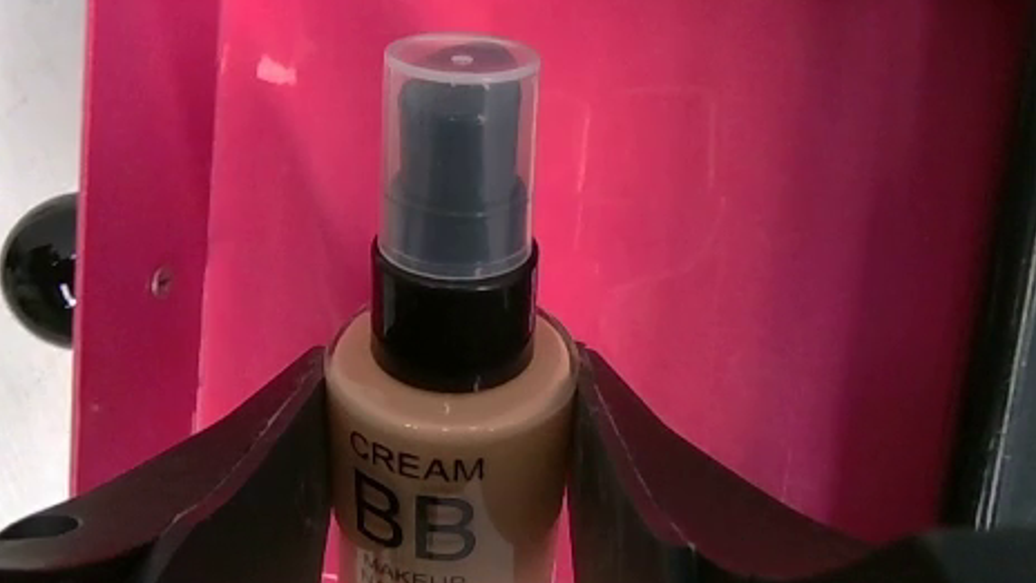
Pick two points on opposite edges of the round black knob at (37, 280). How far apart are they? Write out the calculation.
Real span ≈ 2.5 cm
Endpoints: (36, 335), (39, 206)
Apparent span = √((39 - 36)² + (335 - 206)²) = 129 px
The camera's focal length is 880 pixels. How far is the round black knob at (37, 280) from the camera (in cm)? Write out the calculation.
Distance from the camera = focal length · real span / apparent span = 880 · 2.5 / 129 = 17.1 cm
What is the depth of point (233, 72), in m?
0.173
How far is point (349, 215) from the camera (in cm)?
17.7
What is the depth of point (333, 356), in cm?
12.3
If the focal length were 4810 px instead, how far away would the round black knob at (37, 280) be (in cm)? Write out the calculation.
Distance from the camera = focal length · real span / apparent span = 4810 · 2.5 / 129 = 93.2 cm
